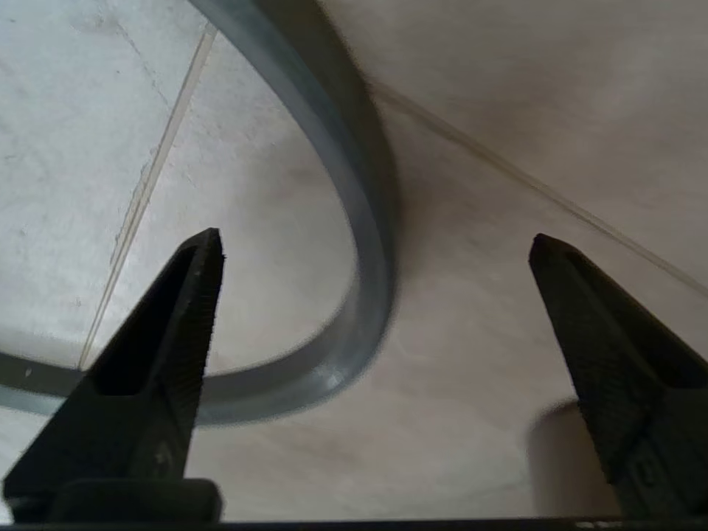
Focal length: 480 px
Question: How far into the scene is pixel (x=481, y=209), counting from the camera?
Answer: 5.5 in

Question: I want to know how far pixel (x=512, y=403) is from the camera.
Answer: 9.4 in

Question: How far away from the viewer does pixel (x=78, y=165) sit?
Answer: 5.4 in

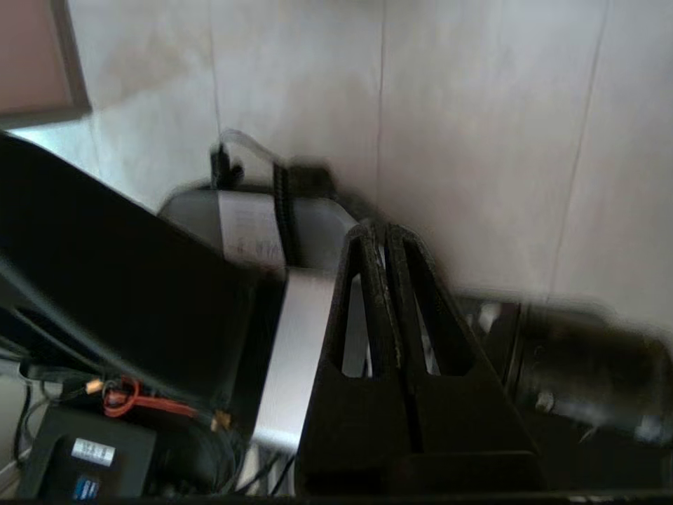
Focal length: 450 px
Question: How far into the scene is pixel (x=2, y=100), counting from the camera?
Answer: 30.9 in

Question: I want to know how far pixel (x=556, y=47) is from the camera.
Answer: 24.2 in

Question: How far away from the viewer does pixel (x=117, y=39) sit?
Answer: 33.3 in

